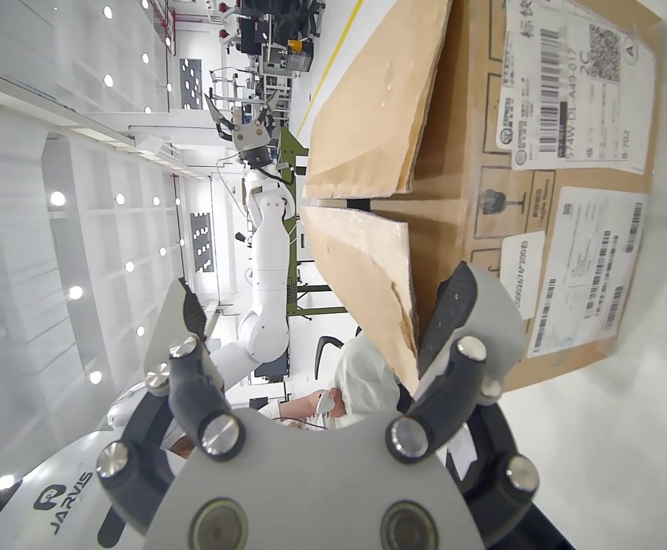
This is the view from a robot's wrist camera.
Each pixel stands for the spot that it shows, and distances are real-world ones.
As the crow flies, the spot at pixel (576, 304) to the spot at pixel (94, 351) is 20.1 ft.
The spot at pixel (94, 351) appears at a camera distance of 14.0 ft.
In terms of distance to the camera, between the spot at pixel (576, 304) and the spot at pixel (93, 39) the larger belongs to the spot at pixel (93, 39).
